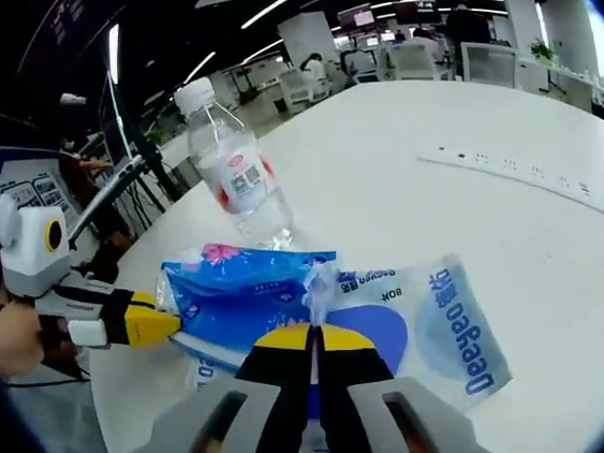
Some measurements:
**Is pixel column 269, row 55 nearer to the camera than pixel column 398, row 375, or the other way round? Reply in plain English.**
Pixel column 398, row 375 is in front.

**How distant is pixel column 269, row 55 from pixel column 259, row 66? Roughly is fine. Reply in plain English.**
It's about 39 cm.

**What depth would a depth sensor at the camera report for pixel column 327, row 218? Roughly is fine. Reply in plain English.**
24 cm from the camera.

